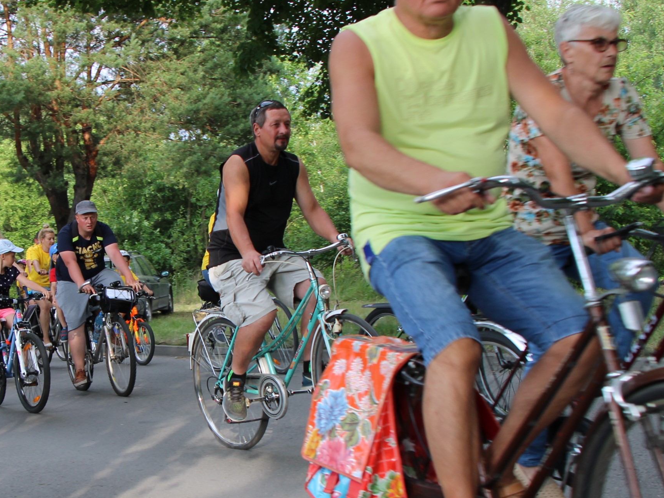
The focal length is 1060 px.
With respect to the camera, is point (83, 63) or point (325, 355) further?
point (83, 63)

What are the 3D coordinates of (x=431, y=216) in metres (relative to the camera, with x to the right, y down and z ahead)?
(0.31, -0.10, 3.32)

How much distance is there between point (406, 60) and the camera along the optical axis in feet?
10.8

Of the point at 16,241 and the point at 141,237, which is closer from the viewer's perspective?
the point at 141,237

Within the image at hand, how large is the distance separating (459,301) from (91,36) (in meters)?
29.7

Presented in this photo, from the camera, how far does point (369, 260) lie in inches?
133

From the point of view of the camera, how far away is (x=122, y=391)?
32.5 ft

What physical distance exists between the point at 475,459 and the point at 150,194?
34.9 meters

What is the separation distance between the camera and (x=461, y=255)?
3.35 m

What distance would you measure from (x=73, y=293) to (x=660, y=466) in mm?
8036

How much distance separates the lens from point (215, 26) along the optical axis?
3046cm

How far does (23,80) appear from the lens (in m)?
29.6

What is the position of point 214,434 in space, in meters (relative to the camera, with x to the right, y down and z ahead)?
(-0.80, 1.26, 7.14)

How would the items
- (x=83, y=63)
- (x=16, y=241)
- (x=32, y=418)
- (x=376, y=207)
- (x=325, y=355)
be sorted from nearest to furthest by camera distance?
(x=376, y=207), (x=325, y=355), (x=32, y=418), (x=83, y=63), (x=16, y=241)

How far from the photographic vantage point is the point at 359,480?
10.7 ft

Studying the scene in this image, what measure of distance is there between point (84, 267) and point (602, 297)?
7.97 m

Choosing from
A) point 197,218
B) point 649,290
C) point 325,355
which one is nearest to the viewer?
point 649,290

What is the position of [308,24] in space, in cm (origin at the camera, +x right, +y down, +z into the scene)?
(-42, -397, 1896)

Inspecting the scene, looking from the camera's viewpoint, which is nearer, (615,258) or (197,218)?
(615,258)

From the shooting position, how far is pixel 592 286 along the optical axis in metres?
2.95

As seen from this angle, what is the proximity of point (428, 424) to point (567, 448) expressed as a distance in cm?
40

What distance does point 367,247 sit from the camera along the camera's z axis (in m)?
3.39

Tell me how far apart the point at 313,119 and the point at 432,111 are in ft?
61.4
